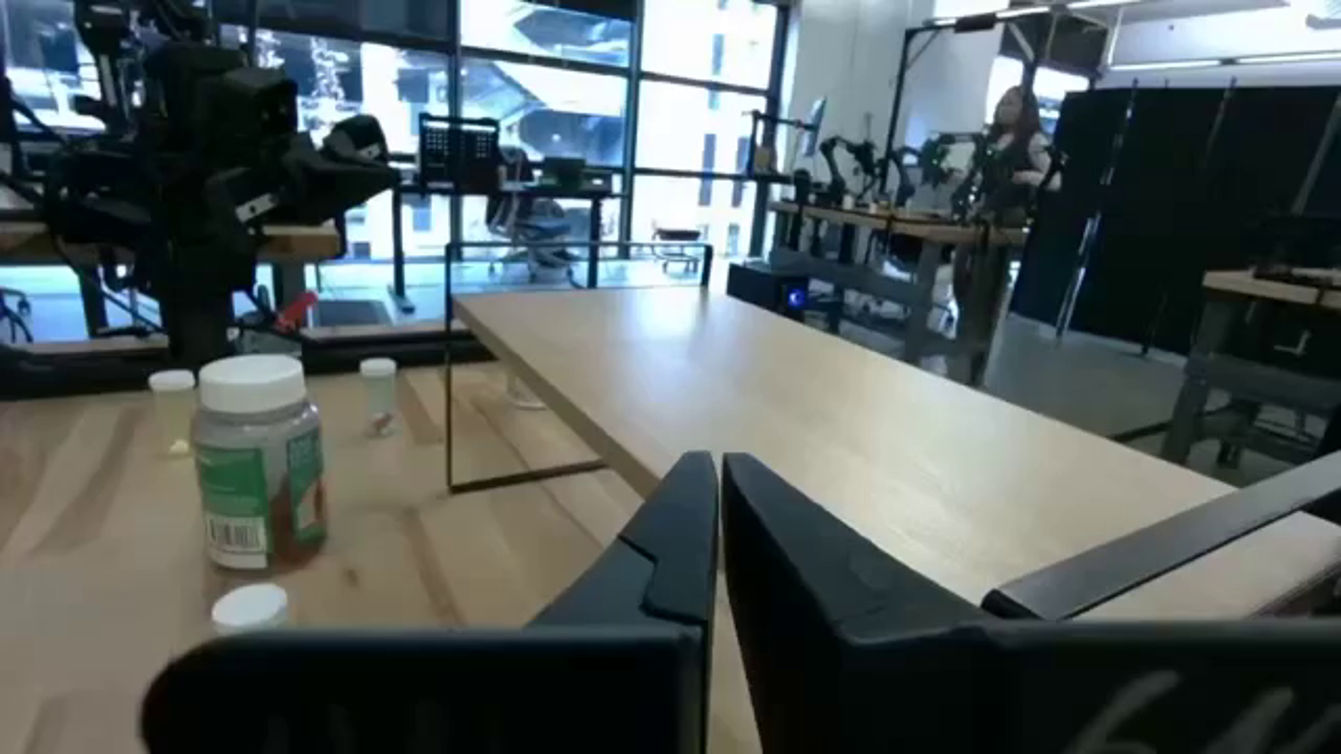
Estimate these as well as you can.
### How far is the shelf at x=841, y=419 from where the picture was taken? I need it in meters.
about 0.28 meters

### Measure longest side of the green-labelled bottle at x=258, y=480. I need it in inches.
about 5 inches

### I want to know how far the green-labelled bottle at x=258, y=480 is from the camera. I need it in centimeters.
about 36 centimeters

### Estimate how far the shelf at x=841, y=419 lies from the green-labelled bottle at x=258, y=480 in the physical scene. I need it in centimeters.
about 30 centimeters

